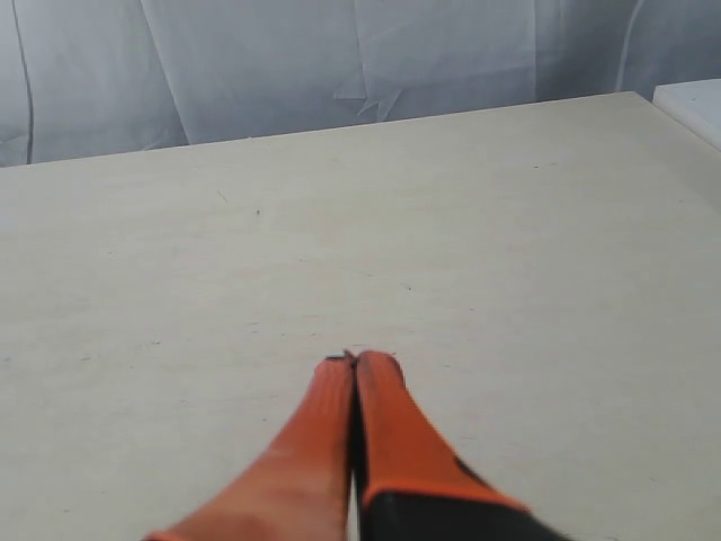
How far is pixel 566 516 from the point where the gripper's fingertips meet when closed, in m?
0.203

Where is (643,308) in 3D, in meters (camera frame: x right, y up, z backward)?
(0.192, -0.041, -0.377)

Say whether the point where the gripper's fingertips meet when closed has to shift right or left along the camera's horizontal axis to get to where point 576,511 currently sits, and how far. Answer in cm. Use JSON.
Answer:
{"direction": "right", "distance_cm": 10.5}

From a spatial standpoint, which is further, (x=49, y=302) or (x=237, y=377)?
(x=49, y=302)

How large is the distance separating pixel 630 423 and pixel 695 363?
0.216 ft

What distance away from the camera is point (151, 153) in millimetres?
656

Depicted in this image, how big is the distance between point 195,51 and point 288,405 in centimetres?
50.2

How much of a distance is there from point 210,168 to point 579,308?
40.9cm

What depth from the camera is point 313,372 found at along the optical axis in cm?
35.6

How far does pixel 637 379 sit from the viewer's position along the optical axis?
0.330 metres

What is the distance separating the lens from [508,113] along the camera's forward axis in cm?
65.1

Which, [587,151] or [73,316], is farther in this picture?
[587,151]

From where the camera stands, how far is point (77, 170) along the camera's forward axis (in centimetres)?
63.5

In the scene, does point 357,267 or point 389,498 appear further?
point 357,267

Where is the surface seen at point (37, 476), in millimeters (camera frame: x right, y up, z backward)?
(-180, -128, -314)

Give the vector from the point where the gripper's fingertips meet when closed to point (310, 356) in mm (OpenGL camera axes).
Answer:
(-31, -40, -247)

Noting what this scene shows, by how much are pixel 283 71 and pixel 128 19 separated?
18.5cm

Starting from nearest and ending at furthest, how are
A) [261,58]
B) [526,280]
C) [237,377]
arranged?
[237,377]
[526,280]
[261,58]

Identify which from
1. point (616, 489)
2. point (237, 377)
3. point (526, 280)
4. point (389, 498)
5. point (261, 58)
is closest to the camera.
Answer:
point (389, 498)

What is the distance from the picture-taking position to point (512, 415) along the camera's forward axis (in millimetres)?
317

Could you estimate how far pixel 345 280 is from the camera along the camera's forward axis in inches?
16.90

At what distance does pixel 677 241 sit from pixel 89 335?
446 mm

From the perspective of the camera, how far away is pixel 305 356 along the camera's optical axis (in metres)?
0.368

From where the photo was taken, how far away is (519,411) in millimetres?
319

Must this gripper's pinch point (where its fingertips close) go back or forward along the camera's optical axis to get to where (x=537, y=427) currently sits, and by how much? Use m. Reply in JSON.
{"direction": "forward", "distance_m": 0.189}

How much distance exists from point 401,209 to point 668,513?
30.9 centimetres

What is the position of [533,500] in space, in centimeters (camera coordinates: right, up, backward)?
(8.6, -12.5, -27.6)
